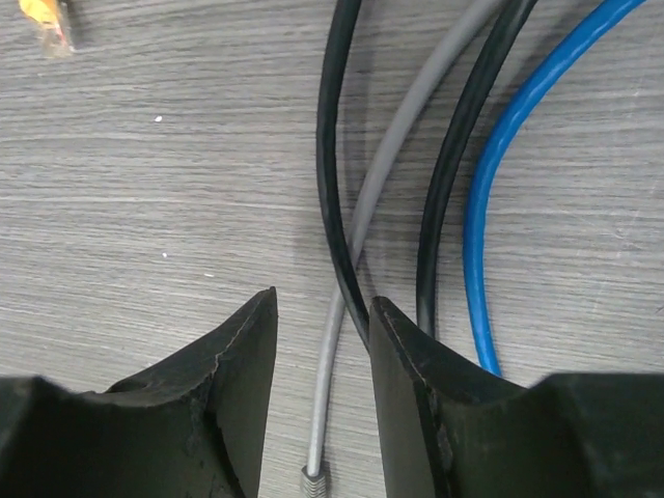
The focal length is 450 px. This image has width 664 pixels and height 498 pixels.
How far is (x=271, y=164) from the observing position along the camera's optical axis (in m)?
0.155

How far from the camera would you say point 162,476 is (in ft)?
0.190

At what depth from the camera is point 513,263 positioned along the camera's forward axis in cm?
14.3

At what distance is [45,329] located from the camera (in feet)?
0.799

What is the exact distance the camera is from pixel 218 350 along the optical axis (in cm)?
9.3

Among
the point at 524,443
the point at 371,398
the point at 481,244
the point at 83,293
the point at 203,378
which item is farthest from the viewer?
the point at 83,293

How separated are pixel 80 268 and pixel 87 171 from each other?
53 mm

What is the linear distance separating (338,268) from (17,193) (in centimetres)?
15.8

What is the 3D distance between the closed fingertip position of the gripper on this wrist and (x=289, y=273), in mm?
28

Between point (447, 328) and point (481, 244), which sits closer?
point (481, 244)

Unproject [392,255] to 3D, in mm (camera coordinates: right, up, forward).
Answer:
(21, -2, 156)

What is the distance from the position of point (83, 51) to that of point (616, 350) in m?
0.210

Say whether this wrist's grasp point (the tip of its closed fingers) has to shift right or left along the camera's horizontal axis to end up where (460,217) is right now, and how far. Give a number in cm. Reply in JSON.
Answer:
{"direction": "right", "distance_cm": 4.5}

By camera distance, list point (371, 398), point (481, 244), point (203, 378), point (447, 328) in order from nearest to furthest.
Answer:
point (203, 378) < point (481, 244) < point (447, 328) < point (371, 398)

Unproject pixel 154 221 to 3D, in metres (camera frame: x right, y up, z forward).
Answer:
(-0.073, 0.011, 0.184)

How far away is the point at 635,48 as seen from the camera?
109 millimetres

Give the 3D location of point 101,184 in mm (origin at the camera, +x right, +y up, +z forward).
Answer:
(-96, 27, 184)

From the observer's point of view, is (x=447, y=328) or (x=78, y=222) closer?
(x=447, y=328)

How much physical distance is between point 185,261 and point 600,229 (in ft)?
0.498

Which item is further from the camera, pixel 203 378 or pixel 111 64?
pixel 111 64

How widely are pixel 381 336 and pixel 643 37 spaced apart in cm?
9.6

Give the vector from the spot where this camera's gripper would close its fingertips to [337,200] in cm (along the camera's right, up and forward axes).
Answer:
(0.7, 3.3, -0.3)

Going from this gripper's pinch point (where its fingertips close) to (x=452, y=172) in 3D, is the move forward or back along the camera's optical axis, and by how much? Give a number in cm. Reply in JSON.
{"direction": "back", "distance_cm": 1.9}

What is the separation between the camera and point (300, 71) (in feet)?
0.451

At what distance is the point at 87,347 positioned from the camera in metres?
0.238

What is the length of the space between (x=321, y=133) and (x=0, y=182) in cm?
16.4

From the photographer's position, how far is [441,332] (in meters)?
0.163
